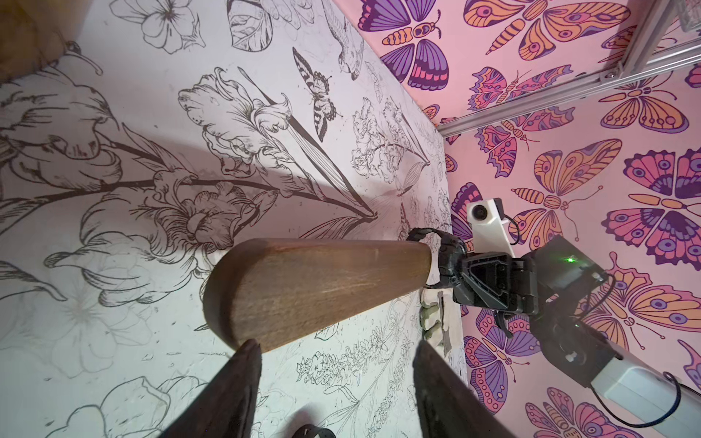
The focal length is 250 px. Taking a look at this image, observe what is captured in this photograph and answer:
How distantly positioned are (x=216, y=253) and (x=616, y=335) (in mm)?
813

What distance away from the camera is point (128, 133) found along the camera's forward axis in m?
0.146

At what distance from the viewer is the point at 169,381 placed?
0.484 feet

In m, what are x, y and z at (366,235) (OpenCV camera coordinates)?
(0.038, 0.027, 0.343)

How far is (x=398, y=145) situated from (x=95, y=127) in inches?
17.06

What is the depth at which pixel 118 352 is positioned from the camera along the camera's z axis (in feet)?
0.431

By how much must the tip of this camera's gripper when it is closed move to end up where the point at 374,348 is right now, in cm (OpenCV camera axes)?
(4.8, 11.7, 23.4)

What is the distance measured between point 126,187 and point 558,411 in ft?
2.974

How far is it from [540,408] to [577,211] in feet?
1.514

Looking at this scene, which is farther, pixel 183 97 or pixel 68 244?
pixel 183 97

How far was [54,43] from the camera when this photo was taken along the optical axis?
123mm

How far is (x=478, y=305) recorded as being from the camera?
32.6 centimetres

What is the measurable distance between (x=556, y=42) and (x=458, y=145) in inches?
12.50

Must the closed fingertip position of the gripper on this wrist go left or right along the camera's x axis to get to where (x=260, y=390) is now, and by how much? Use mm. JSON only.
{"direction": "left", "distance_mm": 24}

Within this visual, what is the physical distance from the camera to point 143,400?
137 mm

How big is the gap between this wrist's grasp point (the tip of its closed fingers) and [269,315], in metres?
0.037

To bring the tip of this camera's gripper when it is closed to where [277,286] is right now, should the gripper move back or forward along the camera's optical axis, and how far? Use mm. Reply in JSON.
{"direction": "forward", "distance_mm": 19}

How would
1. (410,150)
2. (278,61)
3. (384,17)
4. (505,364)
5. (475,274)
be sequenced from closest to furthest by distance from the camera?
1. (278,61)
2. (475,274)
3. (384,17)
4. (410,150)
5. (505,364)

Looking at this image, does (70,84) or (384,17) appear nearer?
(70,84)

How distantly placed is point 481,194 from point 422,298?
1.398 feet

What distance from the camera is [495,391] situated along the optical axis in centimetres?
66.4

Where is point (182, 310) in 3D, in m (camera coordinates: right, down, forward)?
(-0.100, 0.057, 0.157)

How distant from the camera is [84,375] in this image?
121mm

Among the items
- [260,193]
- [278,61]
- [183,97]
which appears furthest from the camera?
[278,61]

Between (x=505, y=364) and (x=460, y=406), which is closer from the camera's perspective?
(x=460, y=406)

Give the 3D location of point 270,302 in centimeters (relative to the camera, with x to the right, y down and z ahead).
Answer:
(-3.1, 3.7, 11.2)

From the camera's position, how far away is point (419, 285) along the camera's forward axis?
270mm
